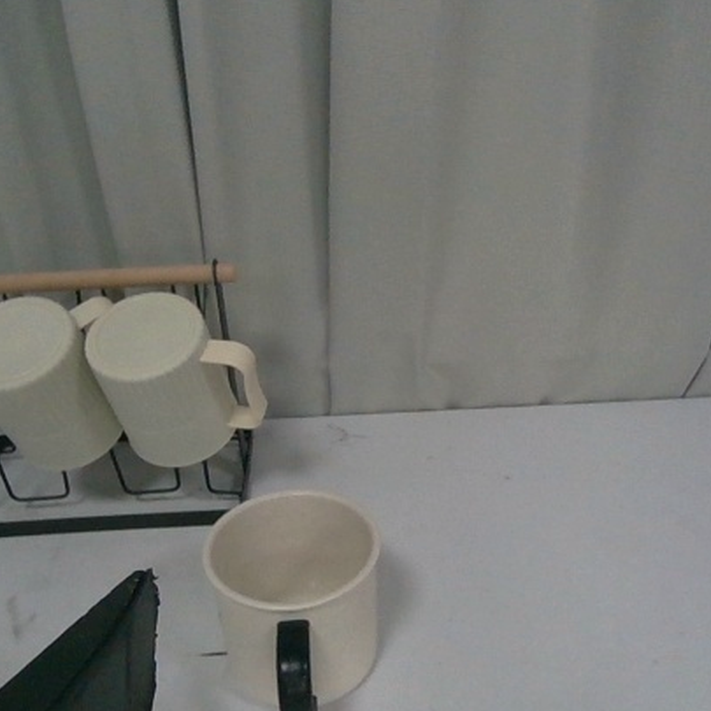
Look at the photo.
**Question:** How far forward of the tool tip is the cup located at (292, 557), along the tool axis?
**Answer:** 25.6 cm

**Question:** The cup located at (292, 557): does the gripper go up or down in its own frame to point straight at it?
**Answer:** down

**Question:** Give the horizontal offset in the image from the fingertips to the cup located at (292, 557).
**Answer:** 4.9 cm left

